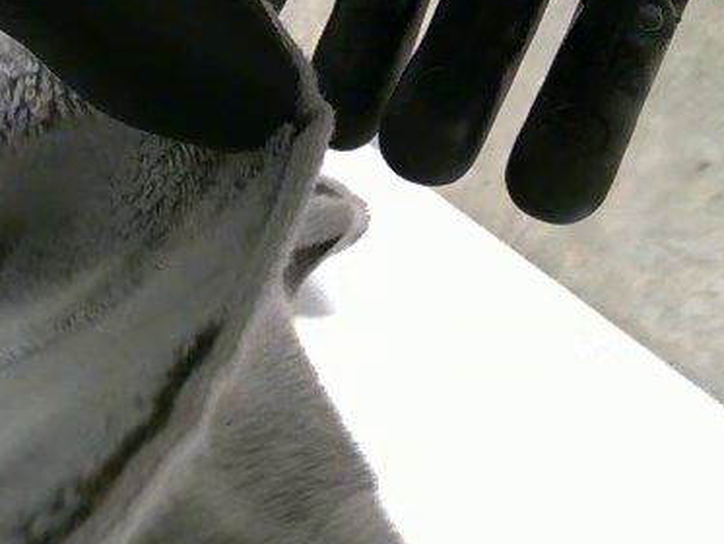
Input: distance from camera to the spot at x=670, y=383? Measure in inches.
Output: 24.8 in.
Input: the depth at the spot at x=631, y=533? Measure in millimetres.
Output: 425 mm.
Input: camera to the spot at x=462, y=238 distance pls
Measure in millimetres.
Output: 677 mm.
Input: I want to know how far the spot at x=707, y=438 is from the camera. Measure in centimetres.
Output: 57.6 cm.
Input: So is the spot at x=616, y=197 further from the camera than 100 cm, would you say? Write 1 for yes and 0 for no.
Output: 0
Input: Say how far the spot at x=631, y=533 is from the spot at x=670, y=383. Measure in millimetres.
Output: 234 mm.
